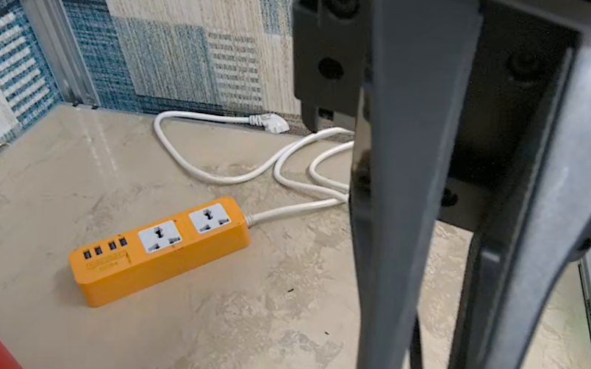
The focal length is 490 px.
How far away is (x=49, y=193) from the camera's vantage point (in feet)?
2.16

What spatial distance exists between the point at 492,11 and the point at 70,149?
2.319ft

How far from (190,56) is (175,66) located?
0.103 feet

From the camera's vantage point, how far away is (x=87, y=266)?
1.689 feet

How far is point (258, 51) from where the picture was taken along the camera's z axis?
2.469ft

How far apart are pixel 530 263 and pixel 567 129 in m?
0.02

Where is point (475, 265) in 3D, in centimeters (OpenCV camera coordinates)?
(3.2, 1.4, 8.4)

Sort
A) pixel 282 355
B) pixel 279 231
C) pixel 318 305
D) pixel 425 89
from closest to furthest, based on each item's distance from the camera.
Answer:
1. pixel 425 89
2. pixel 282 355
3. pixel 318 305
4. pixel 279 231

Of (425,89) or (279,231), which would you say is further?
(279,231)

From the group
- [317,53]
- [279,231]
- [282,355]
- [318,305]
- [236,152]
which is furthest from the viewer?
[236,152]

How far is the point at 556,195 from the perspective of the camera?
75mm

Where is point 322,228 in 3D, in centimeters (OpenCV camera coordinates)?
(3.4, 4.7, 56.7)

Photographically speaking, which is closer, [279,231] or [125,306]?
[125,306]

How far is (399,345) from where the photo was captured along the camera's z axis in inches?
3.04

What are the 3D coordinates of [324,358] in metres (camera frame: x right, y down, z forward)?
(0.027, 0.146, 0.436)

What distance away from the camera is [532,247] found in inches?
2.89

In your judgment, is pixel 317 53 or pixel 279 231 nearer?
pixel 317 53

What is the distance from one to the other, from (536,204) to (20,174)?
709 mm

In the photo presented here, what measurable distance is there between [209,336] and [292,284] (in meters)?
0.09

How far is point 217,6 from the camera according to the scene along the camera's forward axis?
2.413ft

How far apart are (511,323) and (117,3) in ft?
2.61

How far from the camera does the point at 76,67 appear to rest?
85.4cm

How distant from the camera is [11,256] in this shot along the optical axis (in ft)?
1.91
